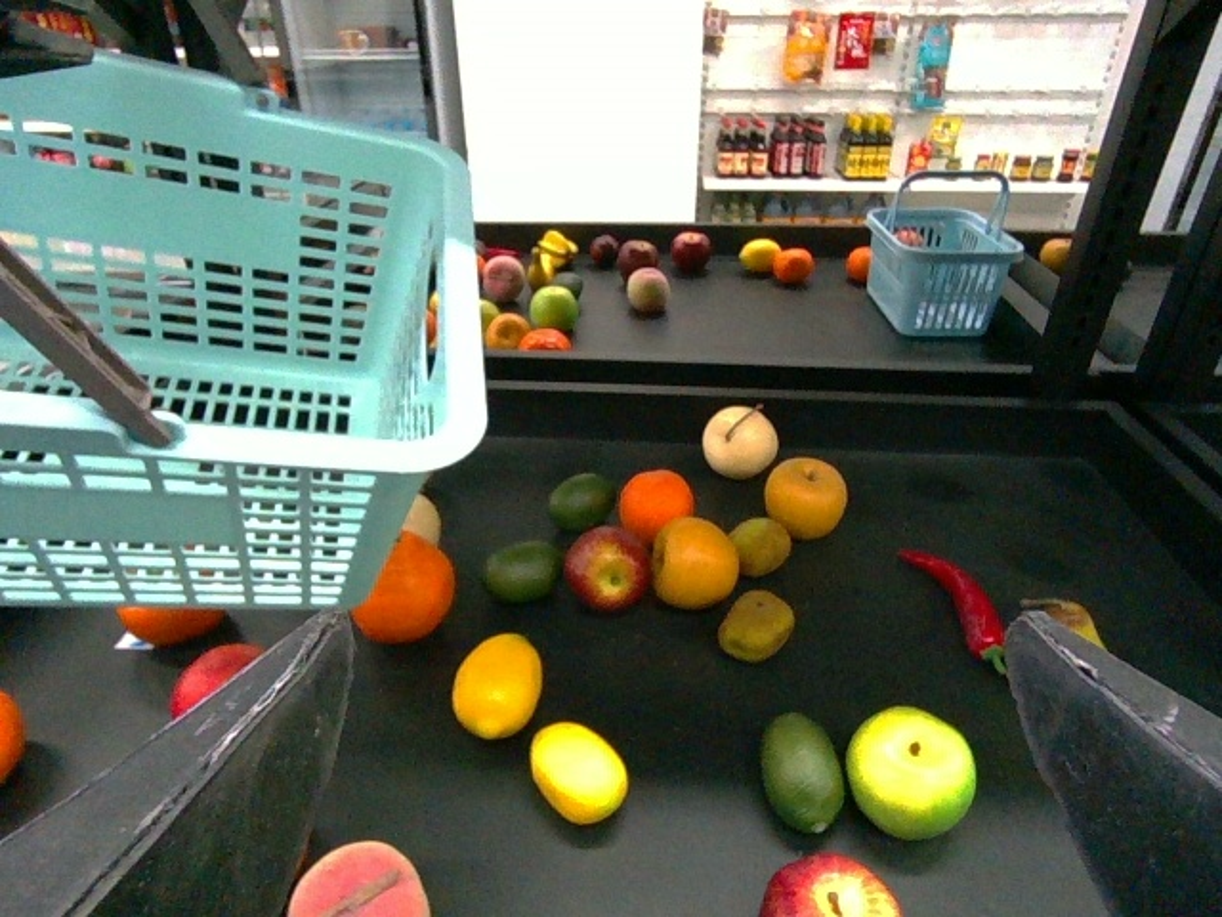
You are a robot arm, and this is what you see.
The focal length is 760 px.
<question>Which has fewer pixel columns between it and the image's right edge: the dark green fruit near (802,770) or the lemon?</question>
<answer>The dark green fruit.</answer>
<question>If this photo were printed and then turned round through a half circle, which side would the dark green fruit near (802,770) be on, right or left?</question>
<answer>Left.</answer>
